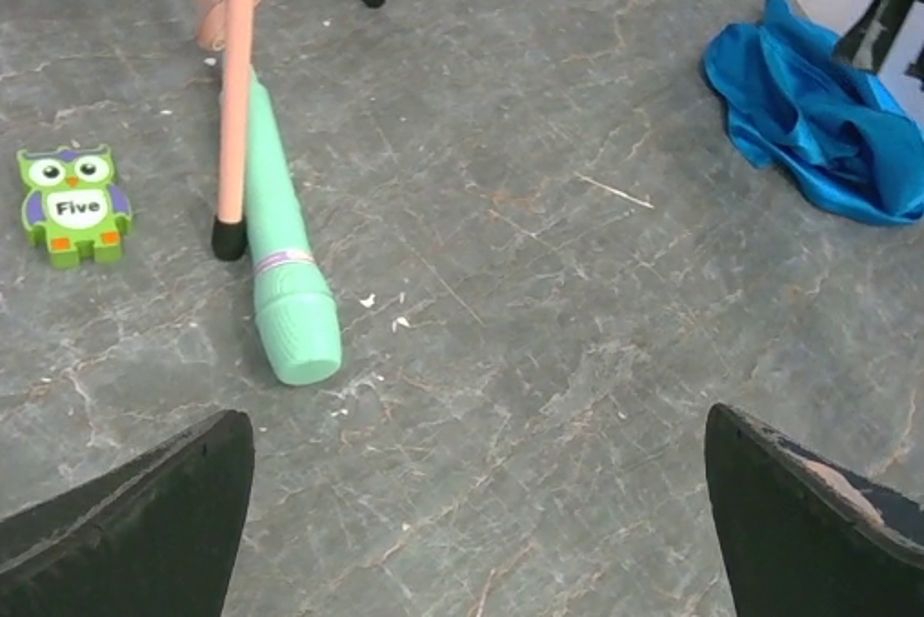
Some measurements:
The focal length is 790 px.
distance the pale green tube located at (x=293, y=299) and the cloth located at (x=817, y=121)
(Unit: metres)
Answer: 0.499 m
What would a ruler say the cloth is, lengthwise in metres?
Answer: 0.241 m
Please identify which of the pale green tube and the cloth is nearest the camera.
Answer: The pale green tube
